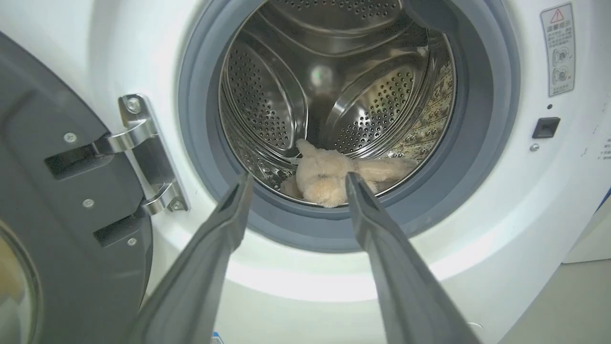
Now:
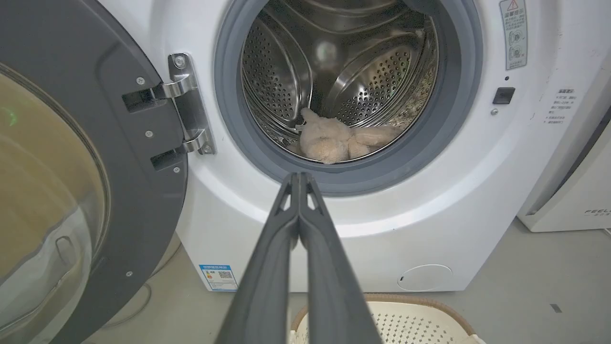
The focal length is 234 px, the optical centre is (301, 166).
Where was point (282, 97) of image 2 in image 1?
[276, 125]
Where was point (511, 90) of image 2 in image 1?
[556, 120]
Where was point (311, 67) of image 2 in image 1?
[306, 93]
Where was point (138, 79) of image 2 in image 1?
[67, 136]
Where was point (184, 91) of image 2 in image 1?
[140, 140]
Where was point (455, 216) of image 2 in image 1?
[489, 270]
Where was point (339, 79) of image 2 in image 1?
[337, 104]
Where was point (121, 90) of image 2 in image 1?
[43, 152]
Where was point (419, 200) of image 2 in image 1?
[443, 252]
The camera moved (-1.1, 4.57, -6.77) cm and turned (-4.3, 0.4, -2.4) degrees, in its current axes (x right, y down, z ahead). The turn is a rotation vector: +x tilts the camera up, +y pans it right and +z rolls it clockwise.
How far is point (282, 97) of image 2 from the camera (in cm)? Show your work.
Match in image 1: (276, 125)
Lens distortion: small
Corrected for the turn = (276, 125) rotated by (4.3, -0.4, 2.4) degrees = (276, 106)
Disparity in y = 106 − 97 = 9 px, too small to triangulate
Estimated depth ≈ 70.4 cm
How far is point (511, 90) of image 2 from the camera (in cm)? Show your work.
Match in image 1: (556, 120)
Lens distortion: too large to triangulate
Estimated depth ≈ 28.7 cm
